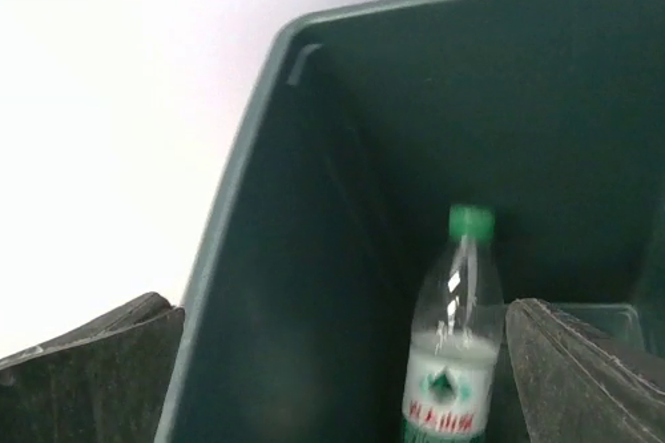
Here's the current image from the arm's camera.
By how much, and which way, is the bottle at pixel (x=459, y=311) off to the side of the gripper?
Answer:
73 millimetres to the right, approximately.
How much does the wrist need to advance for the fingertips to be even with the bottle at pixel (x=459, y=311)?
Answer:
Roughly 118 millimetres.
